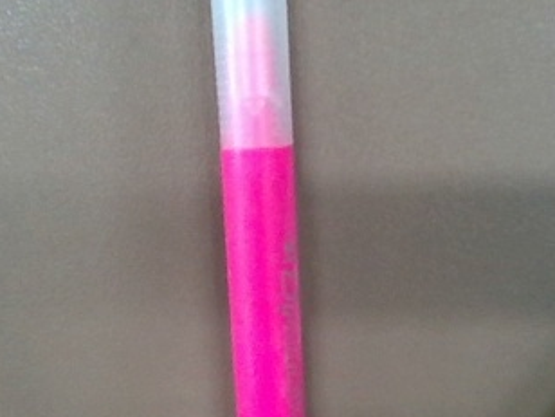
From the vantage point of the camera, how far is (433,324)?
0.523 ft

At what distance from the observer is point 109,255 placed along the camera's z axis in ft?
0.52

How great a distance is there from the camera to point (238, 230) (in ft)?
0.48

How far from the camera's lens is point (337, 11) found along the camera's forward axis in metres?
0.15

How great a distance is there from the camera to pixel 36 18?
15.0 centimetres

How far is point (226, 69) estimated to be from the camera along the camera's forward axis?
5.69 inches

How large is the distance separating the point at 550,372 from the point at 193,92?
0.339ft

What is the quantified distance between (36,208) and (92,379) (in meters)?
0.04

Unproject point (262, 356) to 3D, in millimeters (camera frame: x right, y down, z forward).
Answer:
(-3, 32, 148)

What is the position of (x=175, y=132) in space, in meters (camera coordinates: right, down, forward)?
(-0.022, -0.016, 0.153)

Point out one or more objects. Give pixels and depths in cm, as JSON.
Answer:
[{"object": "magenta-pink pen", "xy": [267, 313], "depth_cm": 14.7}]

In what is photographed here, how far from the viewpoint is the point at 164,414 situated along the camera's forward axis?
16.2cm

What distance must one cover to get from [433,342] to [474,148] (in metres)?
0.04

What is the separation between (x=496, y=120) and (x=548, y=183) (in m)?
0.02

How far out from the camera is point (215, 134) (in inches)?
6.04
